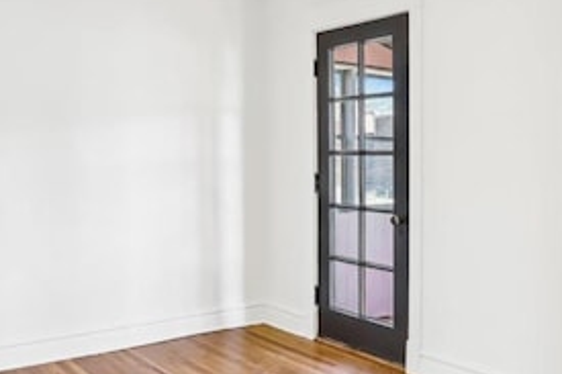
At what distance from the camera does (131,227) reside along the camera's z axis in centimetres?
481

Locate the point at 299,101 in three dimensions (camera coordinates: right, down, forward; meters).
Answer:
(0.14, -0.65, 5.10)

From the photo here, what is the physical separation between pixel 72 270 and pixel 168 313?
2.62ft

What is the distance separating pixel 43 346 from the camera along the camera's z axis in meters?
4.45

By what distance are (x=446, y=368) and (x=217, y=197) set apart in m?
2.13

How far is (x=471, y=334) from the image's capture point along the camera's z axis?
3.87m

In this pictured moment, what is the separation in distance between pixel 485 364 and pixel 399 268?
81 centimetres

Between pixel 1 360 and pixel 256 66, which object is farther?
pixel 256 66

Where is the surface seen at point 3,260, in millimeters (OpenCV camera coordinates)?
(-1735, 455, 4288)

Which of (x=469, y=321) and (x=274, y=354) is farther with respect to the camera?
(x=274, y=354)

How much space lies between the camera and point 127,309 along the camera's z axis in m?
4.80

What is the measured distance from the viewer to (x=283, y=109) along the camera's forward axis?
5.26m

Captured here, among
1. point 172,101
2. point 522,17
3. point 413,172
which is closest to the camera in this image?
point 522,17

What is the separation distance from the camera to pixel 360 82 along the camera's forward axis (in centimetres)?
462

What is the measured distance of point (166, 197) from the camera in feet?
16.3

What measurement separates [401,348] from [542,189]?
4.69ft

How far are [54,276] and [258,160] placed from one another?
180 cm

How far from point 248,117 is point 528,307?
8.68 feet

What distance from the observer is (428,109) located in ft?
13.4

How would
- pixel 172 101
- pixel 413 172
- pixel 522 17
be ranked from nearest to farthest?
pixel 522 17 → pixel 413 172 → pixel 172 101

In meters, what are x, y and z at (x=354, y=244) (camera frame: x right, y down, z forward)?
(0.51, 0.39, 4.77)

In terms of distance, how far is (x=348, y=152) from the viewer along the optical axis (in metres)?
4.76
